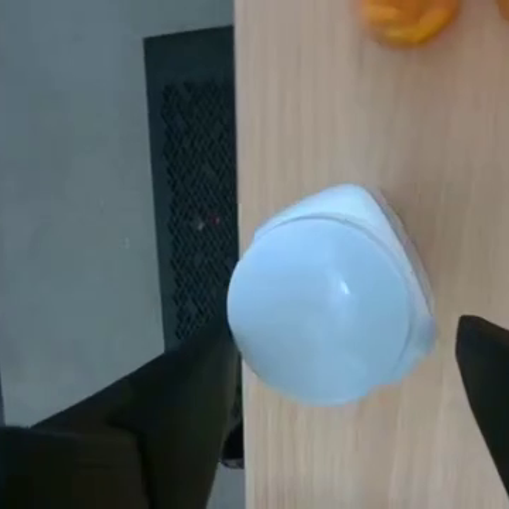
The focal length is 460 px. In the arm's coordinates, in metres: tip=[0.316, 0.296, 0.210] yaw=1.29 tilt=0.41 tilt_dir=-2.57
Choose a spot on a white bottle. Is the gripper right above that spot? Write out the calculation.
White bottle: pixel (328, 307)
Where the gripper would land: (346, 338)
Gap right in the image ≈ 0.001 m
Gap up in the image ≈ 0.012 m
Image right, in the arm's axes = (cos(yaw), sin(yaw)) = (cos(1.29), sin(1.29)) = (0.277, 0.961)
Image up, in the arm's axes = (-sin(yaw), cos(yaw)) = (-0.961, 0.277)
Move = gap right * image right + gap up * image up = 0.001 * (0.277, 0.961) + 0.012 * (-0.961, 0.277) = (-0.011, 0.004) m
Target = tip + move = (0.316, 0.296) + (-0.011, 0.004) = (0.305, 0.300) m
Length of the move = sqrt((-0.011)^2 + 0.004^2) = 0.012 m
Lined up (within 0.02 m)? 0.012 < 0.02, so yes
